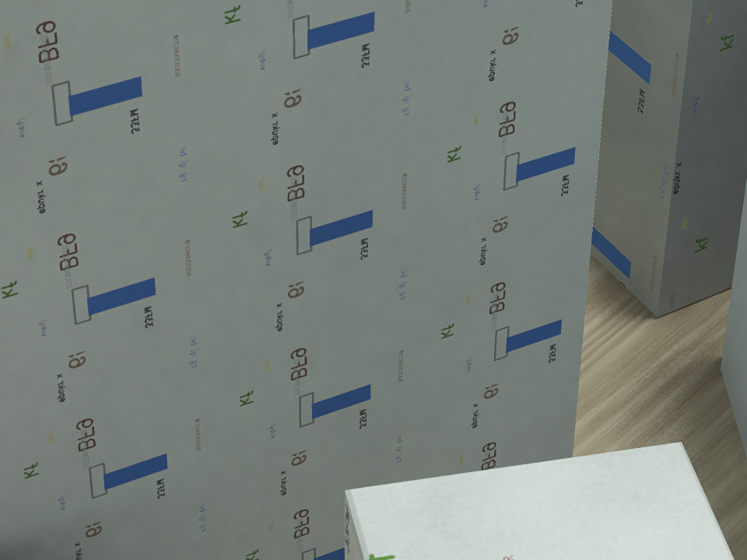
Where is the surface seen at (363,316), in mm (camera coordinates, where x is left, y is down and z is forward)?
(2, 8, 525)

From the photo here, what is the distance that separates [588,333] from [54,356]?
274mm

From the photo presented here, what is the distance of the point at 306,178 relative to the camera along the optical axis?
1.614ft

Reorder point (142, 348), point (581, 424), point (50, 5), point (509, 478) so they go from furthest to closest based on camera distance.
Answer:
1. point (581, 424)
2. point (142, 348)
3. point (50, 5)
4. point (509, 478)

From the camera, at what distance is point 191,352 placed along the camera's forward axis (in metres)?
0.506

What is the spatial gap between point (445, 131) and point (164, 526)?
0.371 feet

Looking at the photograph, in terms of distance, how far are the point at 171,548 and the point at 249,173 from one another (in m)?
0.103

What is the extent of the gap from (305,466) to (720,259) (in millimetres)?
230

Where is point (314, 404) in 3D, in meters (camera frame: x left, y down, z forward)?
(0.013, 0.028, 0.534)

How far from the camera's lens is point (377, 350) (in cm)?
53.3

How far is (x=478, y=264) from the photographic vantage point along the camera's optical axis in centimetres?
53.2

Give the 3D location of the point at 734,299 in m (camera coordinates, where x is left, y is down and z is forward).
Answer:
(-0.106, 0.006, 0.691)

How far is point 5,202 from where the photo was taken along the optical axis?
458 millimetres

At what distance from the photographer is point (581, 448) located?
688 mm

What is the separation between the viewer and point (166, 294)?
493 millimetres

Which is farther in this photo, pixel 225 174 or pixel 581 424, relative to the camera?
pixel 581 424

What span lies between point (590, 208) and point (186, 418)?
10.5 centimetres

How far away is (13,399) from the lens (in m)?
0.490

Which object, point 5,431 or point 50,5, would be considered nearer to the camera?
point 50,5

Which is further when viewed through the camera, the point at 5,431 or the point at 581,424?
the point at 581,424

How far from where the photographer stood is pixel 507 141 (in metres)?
0.513

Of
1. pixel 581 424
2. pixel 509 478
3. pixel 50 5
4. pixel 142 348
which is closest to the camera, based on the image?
pixel 509 478

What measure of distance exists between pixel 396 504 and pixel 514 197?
0.514ft
